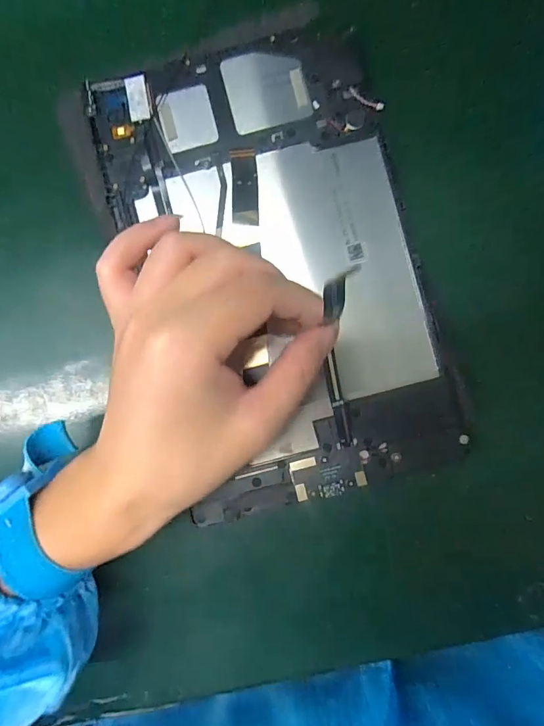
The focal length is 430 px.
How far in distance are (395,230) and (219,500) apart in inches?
6.61

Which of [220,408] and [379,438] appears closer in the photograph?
[220,408]

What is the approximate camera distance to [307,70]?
0.752 feet

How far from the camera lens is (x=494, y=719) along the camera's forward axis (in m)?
0.211

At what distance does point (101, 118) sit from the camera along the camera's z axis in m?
0.230

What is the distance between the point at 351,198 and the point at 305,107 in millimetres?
54

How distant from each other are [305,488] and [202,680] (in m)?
0.136

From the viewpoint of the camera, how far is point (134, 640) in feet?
0.803

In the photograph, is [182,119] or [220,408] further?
[182,119]

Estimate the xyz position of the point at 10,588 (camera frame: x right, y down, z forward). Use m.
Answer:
(-0.105, 0.091, 0.173)

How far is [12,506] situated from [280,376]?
129 millimetres

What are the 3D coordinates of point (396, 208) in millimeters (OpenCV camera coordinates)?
(65, -80, 225)

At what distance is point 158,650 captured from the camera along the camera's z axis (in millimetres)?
248

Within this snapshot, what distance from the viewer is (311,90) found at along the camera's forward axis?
9.02 inches

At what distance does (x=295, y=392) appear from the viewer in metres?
0.180

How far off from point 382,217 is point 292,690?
264mm

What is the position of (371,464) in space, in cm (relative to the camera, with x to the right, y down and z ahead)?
(5.2, 5.3, 22.4)

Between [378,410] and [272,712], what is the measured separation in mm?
171

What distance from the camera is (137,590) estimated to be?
0.244m

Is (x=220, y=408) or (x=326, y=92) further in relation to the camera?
(x=326, y=92)

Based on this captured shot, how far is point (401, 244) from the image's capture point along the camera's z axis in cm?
22.5
